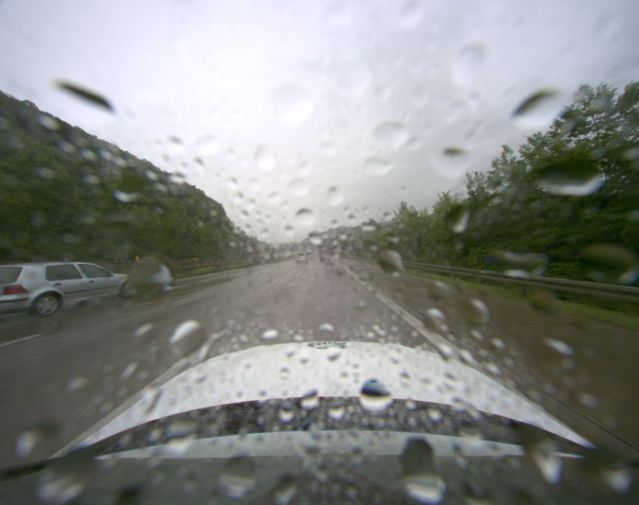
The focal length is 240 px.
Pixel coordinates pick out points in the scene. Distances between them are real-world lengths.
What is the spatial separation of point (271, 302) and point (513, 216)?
16.9 metres

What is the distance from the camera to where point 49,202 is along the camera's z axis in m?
32.3

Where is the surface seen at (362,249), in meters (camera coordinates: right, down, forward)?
(10.46, -0.35, 65.72)

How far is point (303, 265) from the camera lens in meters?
40.0

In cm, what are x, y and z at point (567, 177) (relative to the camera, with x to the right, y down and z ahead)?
(1048, -313, 1030)

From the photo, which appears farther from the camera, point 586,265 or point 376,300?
point 586,265

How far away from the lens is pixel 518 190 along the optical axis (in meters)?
15.0

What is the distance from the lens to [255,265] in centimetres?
3596

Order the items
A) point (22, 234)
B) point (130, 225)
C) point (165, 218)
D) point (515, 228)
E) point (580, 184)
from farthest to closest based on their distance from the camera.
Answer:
point (165, 218), point (130, 225), point (22, 234), point (515, 228), point (580, 184)

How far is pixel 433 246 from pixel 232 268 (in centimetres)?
2146

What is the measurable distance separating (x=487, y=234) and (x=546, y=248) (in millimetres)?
3487

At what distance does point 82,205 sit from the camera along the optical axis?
114 ft

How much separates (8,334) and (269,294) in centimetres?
610

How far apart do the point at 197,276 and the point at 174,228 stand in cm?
5017

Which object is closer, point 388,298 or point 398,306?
point 398,306

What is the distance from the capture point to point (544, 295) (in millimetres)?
10493

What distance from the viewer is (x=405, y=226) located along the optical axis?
35.2 m

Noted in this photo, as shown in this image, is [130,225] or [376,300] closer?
[376,300]

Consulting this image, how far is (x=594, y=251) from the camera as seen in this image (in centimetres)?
937

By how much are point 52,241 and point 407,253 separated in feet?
155

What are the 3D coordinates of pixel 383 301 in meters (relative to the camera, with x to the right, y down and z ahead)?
(1.87, 1.55, 7.46)

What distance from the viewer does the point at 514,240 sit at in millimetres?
13760

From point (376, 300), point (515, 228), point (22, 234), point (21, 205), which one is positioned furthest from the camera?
point (21, 205)
